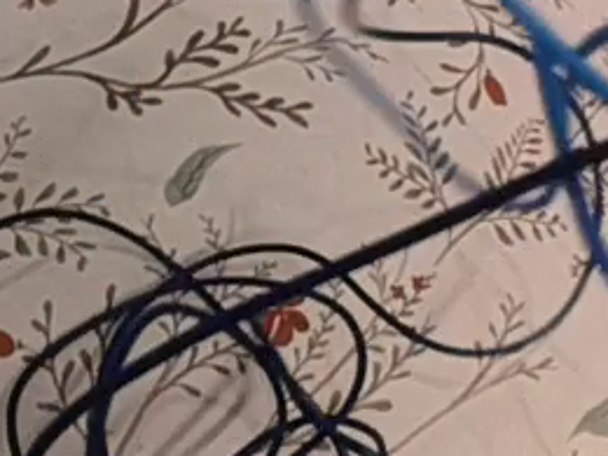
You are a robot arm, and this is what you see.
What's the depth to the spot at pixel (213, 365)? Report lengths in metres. 0.167
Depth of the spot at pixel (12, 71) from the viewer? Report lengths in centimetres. 17.8
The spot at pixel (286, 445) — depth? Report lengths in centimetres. 16.5
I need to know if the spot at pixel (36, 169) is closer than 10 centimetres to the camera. No
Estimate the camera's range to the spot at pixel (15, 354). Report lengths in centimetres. 15.2
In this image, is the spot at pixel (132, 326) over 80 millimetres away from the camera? Yes
